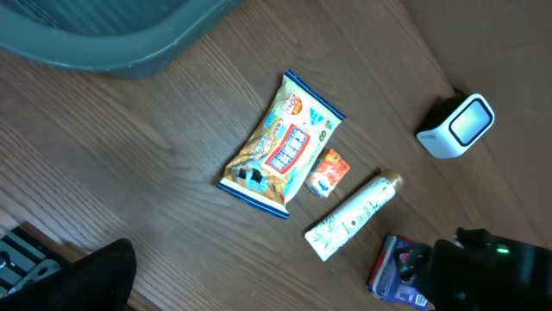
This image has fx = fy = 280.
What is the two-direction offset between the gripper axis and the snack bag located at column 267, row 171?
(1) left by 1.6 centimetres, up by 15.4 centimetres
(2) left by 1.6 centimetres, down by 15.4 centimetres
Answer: 2
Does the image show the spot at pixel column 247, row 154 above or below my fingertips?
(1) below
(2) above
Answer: 2
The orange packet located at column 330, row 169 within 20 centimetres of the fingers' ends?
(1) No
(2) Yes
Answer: 1
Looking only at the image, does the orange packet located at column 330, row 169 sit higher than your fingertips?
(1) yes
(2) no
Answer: 1
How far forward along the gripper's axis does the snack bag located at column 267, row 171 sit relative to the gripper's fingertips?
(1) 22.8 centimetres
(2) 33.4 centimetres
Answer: 2
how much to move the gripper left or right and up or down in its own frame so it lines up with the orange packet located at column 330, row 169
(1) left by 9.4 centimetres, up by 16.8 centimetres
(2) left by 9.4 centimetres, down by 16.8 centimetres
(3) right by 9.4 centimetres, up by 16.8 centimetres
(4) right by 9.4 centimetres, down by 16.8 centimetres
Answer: 4
